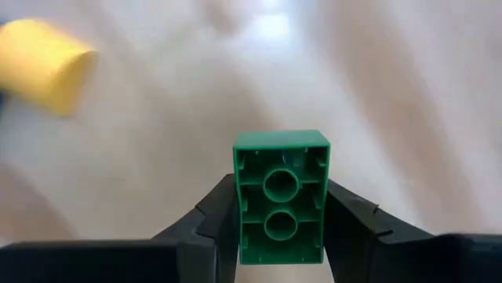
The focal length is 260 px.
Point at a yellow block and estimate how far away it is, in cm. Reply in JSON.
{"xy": [45, 59], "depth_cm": 11.6}
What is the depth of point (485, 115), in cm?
15.2
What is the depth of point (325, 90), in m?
0.144
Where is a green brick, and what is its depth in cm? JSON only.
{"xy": [281, 158], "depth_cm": 8.8}
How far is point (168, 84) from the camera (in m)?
0.139
